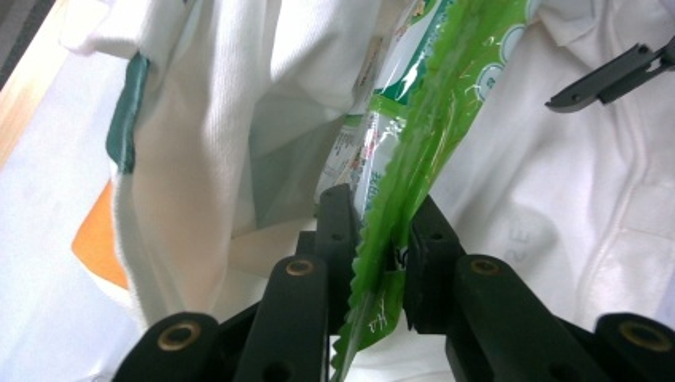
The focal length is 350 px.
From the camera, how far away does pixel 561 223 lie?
21.3cm

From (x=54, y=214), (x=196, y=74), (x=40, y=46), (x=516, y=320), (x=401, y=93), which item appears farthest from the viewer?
(x=40, y=46)

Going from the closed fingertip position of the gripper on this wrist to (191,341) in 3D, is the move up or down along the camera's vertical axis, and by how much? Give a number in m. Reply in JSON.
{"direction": "down", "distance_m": 0.017}

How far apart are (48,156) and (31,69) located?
87 millimetres

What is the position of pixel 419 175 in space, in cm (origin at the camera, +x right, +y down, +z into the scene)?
(2.1, -0.4, 8.7)

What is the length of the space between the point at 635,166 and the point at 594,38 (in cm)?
9.1

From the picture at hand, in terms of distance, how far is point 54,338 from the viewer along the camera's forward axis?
23.0cm

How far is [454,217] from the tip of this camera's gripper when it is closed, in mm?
124

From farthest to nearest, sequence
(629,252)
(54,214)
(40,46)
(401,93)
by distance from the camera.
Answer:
(40,46), (54,214), (629,252), (401,93)

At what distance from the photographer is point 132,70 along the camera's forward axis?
0.351 ft

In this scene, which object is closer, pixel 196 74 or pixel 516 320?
pixel 516 320

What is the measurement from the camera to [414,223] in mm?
84

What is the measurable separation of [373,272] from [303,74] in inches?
3.84

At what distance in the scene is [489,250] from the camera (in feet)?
0.702

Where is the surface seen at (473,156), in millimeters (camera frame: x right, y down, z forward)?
(88, -23, 224)

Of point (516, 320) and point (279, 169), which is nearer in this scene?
point (516, 320)

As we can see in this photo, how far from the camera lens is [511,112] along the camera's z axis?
23.0cm

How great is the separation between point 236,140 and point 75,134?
0.207 m

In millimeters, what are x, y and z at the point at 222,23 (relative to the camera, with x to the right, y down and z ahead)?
(-41, -59, 121)

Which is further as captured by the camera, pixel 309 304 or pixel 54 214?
pixel 54 214

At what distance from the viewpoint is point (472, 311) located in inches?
2.45

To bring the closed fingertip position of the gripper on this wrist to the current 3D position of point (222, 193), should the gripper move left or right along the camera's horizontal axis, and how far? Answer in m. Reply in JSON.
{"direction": "left", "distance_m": 0.057}

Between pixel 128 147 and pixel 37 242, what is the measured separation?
0.216 m

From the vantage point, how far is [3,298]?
0.788 feet

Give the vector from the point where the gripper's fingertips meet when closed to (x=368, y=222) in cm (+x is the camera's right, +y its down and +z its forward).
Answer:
(-0.2, 0.0, -3.3)

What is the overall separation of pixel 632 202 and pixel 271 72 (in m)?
0.228

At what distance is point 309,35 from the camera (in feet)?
0.437
